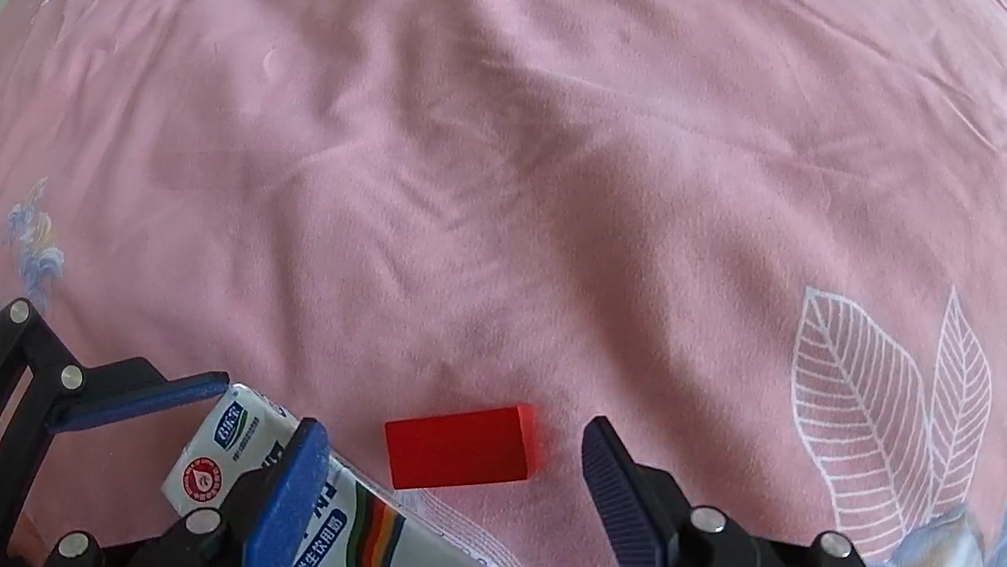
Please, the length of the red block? 4.0 cm.
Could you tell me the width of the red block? 2.0 cm.
